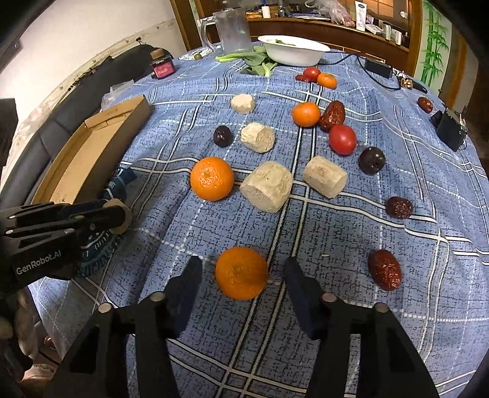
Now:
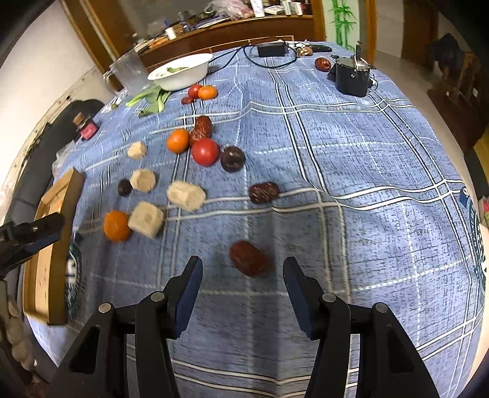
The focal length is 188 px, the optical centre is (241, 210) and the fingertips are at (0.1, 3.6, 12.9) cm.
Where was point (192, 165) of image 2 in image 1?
[321, 147]
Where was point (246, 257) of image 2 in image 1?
[396, 270]
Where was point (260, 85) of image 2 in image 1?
[383, 99]
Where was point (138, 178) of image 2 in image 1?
[259, 131]
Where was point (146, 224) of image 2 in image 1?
[279, 192]
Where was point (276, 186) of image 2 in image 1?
[411, 206]
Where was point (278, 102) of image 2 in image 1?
[397, 124]
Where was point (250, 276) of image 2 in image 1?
[384, 290]
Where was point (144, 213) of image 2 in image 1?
[280, 178]
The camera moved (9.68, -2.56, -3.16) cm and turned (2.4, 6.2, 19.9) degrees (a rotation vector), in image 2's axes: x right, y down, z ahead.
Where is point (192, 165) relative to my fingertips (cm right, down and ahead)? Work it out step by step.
Same point in image 1: (321, 147)
Lens distortion: too large to triangulate
Estimated depth ≈ 21.5 cm
Right of the camera ≈ -5.9 cm
Down from the camera ≈ -5.4 cm
From the fingertips = (right, down, depth) − fingertips = (-5.9, -5.4, 21.5) − (0.1, 3.6, 12.9) = (-6.0, -9.0, 8.6) cm
Is that point where the fingertips would close? no
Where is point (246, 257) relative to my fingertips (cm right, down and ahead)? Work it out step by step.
Same point in image 1: (396, 270)
Lens distortion: too large to triangulate
Estimated depth ≈ 13.6 cm
Right of the camera = (x − centre x) × depth / focal length = (246 − 241) × 13.6 / 188 = 0.4 cm
Down from the camera = (y − centre y) × depth / focal length = (257 − 210) × 13.6 / 188 = 3.4 cm
From the fingertips = (right, down, depth) − fingertips = (0.4, 3.4, 13.6) − (0.1, 3.6, 12.9) = (0.3, -0.2, 0.7) cm
Is that point where the fingertips would close? maybe
